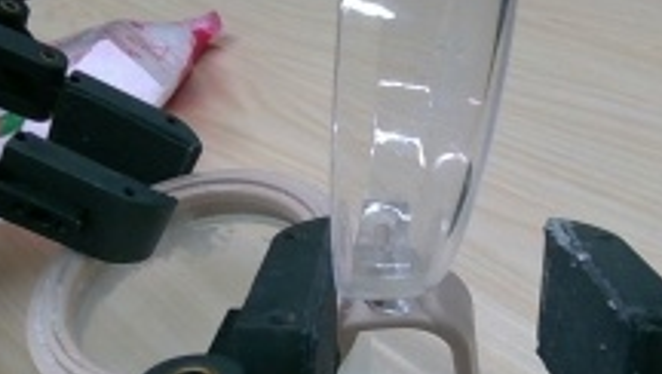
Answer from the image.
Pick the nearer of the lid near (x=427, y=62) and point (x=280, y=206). The lid near (x=427, y=62) is nearer the lens.
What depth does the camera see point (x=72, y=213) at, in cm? 16.2 centimetres, roughly.
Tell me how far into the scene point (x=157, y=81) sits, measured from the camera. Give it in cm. About 34.4 centimetres.
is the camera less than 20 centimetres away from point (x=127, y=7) no
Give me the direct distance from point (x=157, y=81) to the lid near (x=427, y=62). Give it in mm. About 278 millimetres.
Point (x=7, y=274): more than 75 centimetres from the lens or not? no
